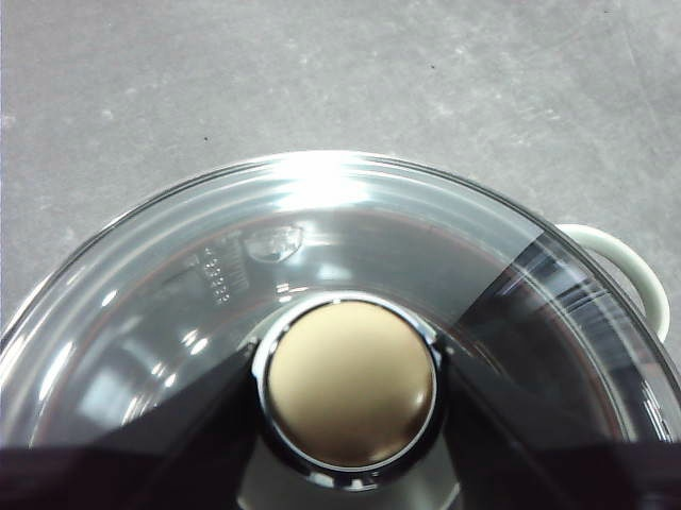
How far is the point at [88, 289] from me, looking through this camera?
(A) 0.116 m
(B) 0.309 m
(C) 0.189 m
(C)
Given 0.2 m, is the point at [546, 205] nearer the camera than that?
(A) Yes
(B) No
(B)
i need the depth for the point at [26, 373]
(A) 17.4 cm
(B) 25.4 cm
(A)
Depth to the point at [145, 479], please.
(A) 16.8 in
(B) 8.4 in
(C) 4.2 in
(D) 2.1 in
(D)
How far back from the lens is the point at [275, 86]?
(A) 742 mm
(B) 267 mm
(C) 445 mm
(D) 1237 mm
(C)
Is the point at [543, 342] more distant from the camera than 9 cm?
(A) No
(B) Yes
(B)
